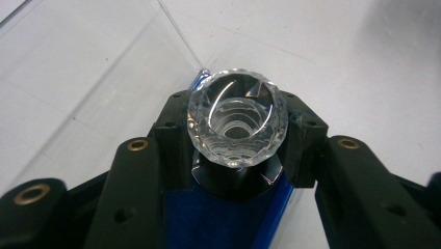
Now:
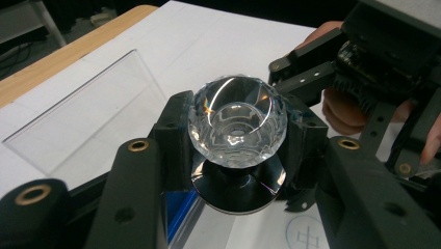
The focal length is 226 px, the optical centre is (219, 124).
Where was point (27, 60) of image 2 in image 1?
out of view
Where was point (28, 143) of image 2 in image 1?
out of view
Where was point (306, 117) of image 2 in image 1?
on the gripper
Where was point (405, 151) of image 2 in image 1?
out of view
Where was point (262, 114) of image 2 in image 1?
moved
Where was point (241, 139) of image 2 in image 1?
moved
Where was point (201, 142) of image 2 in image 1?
moved
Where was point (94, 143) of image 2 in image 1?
[75, 130]
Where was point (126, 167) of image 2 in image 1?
on the gripper
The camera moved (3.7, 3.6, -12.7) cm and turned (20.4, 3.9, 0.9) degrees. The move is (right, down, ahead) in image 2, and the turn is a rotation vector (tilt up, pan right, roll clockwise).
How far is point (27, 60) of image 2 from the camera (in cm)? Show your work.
In image 1: out of view, so can't triangulate
Depth by eye ≈ 152.7 cm
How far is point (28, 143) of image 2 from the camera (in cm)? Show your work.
In image 1: out of view, so can't triangulate
Depth by eye ≈ 16.6 cm
